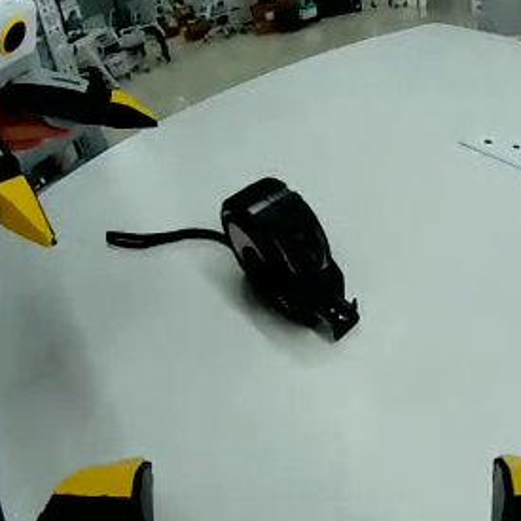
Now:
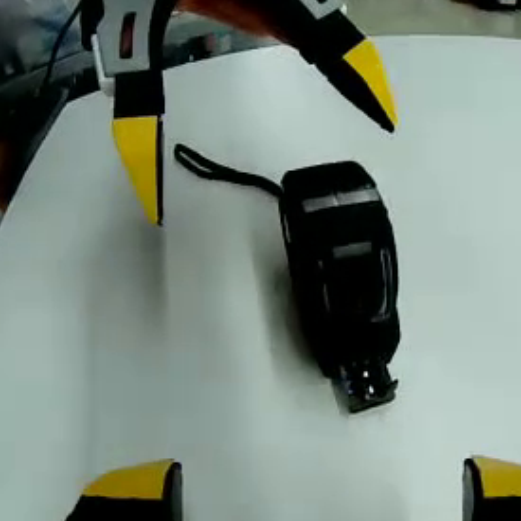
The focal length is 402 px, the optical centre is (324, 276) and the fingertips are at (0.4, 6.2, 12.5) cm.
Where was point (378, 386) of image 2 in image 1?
[345, 313]
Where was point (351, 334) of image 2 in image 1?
[313, 286]
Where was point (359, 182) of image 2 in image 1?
[277, 187]
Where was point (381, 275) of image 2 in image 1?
[316, 236]
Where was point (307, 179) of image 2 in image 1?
[243, 197]
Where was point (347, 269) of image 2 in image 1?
[295, 240]
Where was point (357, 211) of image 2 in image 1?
[283, 203]
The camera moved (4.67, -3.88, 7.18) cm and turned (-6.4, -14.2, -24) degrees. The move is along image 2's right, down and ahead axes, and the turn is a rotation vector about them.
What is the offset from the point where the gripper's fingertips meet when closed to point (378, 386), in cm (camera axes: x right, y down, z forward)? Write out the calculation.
Same point in image 1: (345, 313)
Lens distortion: small
With the camera's turn undone = (345, 313) rotated by (6.4, 14.2, 24) degrees = (437, 296)
Shift in y = 296 - 386 = -90 px
Pixels from centre = 296 - 276 = 20 px
Depth = (focal length * move down - pixels from centre * move ahead) / shift = (402 * (-3.88) - 20 * 7.18) / (-90) = (-1559.76 - 143.6) / (-90) = -1703.36 / (-90) = 18.9 cm
Right of the camera ≈ 2.6 cm
Down from the camera ≈ 5.4 cm
Offset = (right, down, depth) - fingertips = (2.6, 5.4, 18.9) - (0.4, 6.2, 12.5) = (2.2, -0.8, 6.4) cm
If I closed now, would that point be between the fingertips? no
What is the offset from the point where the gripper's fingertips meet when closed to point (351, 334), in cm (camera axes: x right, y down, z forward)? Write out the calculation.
Same point in image 1: (313, 286)
Lens distortion: small
With the camera's turn undone = (313, 286) rotated by (6.4, 14.2, 24) degrees = (418, 257)
Shift in y = 257 - 334 = -77 px
Pixels from centre = 257 - 276 = -19 px
Depth = (focal length * move down - pixels from centre * move ahead) / shift = (402 * (-3.88) - (-19) * 7.18) / (-77) = (-1559.76 - (-136.42)) / (-77) = -1423.34 / (-77) = 18.5 cm
Right of the camera = (x - centre x) * depth / focal length = (351 - 324) * 18.5 / 402 = 1.2 cm
Down from the camera = (y - centre y) * depth / focal length = (334 - 276) * 18.5 / 402 = 2.7 cm
Offset = (right, down, depth) - fingertips = (1.2, 2.7, 18.5) - (0.4, 6.2, 12.5) = (0.8, -3.5, 6.0) cm
If I closed now, would that point be between the fingertips? no
